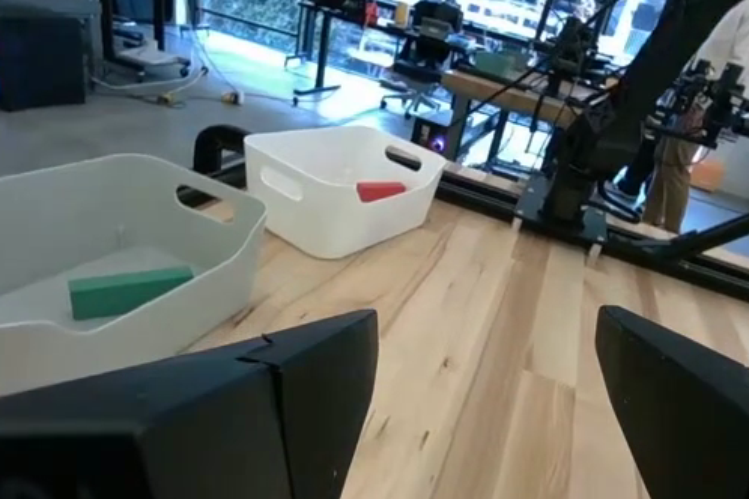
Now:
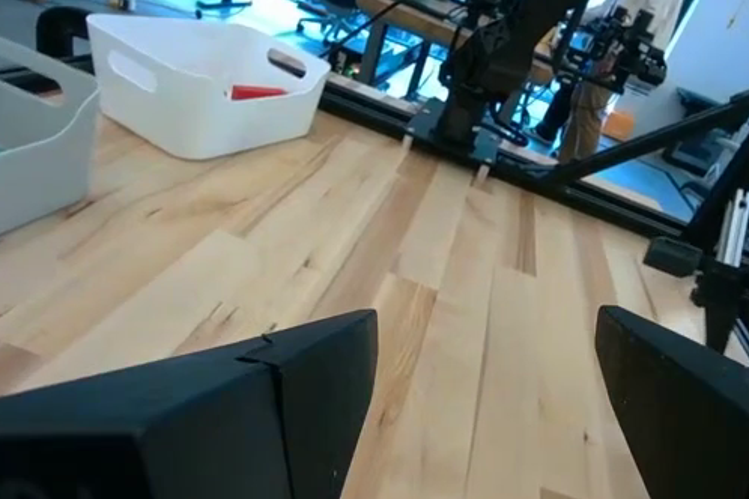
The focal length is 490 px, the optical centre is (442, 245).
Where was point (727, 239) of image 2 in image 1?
out of view
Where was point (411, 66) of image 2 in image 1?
[491, 133]
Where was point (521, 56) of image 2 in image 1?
[627, 132]
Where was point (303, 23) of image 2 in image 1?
[385, 99]
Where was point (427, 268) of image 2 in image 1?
[560, 362]
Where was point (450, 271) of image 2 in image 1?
[583, 364]
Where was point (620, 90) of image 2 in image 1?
[712, 145]
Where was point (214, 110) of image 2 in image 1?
[349, 213]
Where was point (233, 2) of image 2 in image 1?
[324, 87]
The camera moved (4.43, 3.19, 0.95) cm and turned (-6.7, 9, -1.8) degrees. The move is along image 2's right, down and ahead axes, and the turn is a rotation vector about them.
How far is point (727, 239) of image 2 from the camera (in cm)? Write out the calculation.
Same point in image 1: out of view, so can't triangulate
Estimated depth ≈ 60.8 cm
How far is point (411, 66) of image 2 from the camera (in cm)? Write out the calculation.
Same point in image 1: (491, 133)
Lens distortion: small
Corrected for the turn = (491, 133) rotated by (6.7, -9, 1.8) degrees = (419, 72)
Parallax in x = 419 - 411 = 8 px, too small to triangulate
Estimated depth ≈ 290.9 cm
